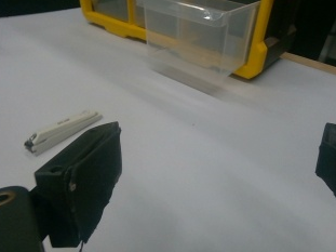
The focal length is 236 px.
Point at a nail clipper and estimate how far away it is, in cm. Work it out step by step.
Pixel: (61, 132)
Edge pixels: (28, 149), (94, 110)
Apparent span = √((94 − 28)² + (149 − 110)²) = 77 px
Actual span ≈ 6.7 cm
Depth = focal length × actual span / apparent span = 236 × 6.7 / 77 = 20.5 cm
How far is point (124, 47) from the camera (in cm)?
40.1
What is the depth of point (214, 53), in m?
0.256
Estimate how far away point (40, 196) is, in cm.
6.2
